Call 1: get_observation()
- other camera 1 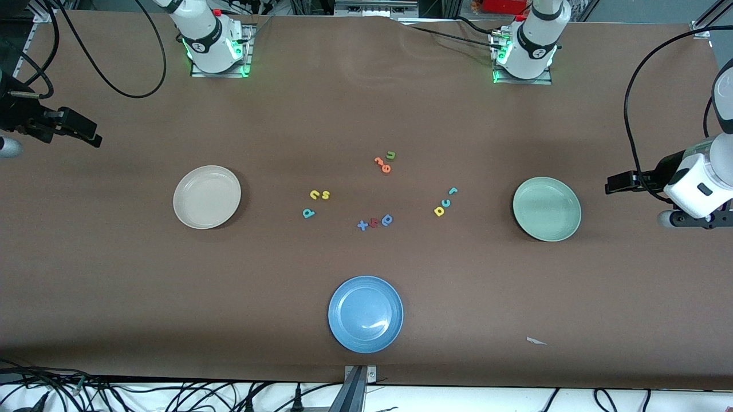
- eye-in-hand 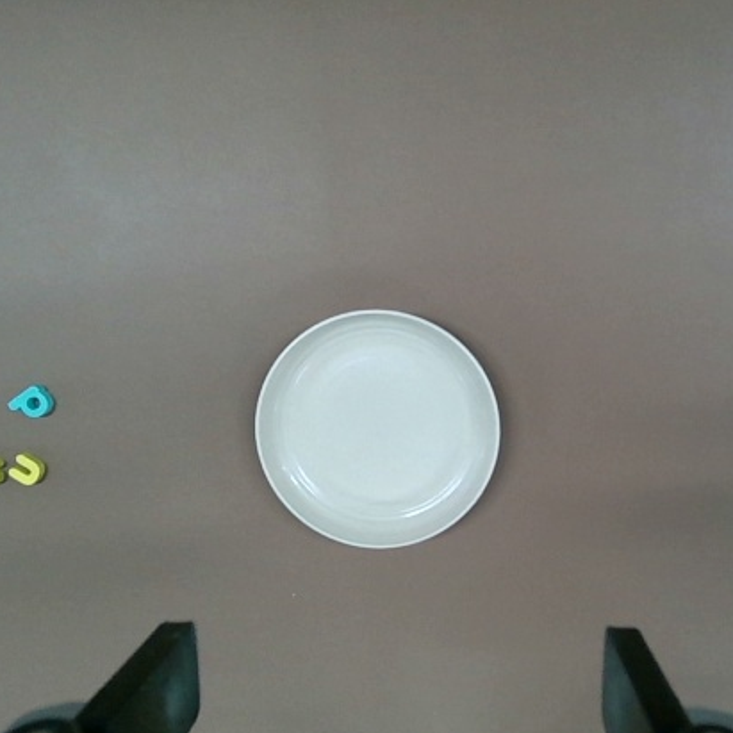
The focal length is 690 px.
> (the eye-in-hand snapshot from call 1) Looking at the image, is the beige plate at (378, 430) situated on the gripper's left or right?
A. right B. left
B
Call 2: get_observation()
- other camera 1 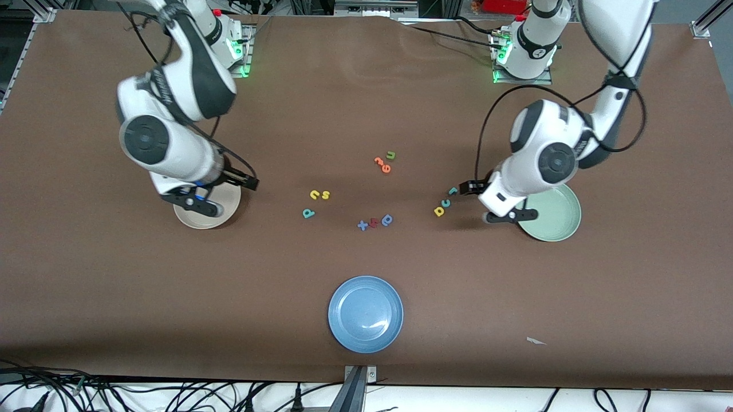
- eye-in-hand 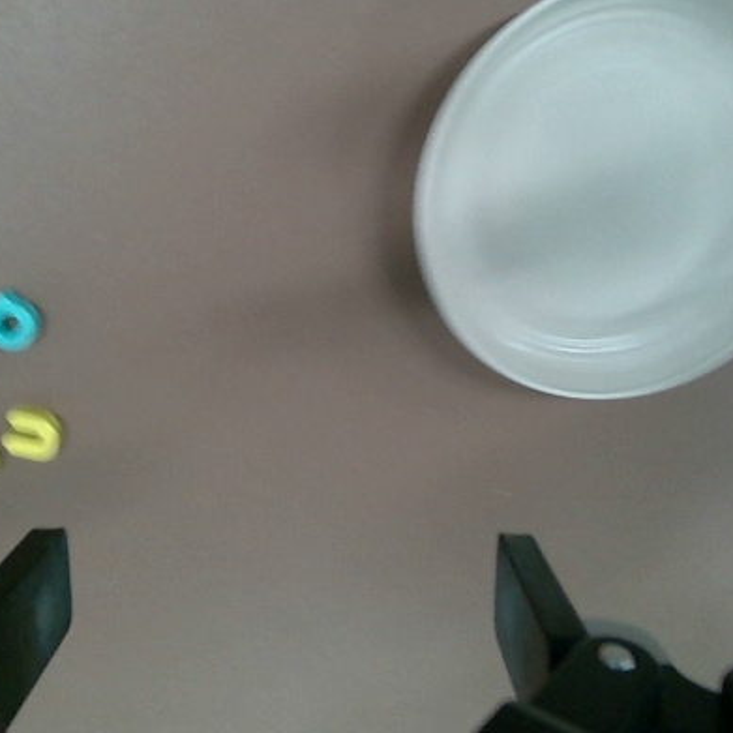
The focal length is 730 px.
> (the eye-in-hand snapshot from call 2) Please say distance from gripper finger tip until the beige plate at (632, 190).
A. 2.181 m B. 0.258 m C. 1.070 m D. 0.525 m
B
